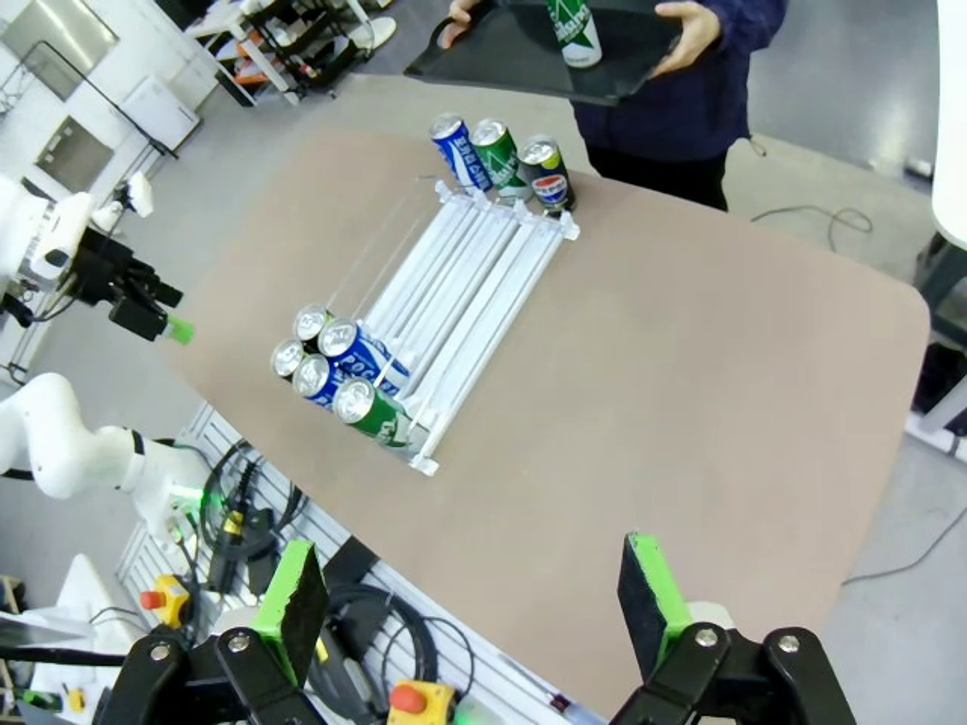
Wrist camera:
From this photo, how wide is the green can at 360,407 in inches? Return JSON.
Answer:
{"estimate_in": 1.9}
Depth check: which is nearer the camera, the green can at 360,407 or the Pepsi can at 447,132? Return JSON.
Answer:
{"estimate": "green can"}
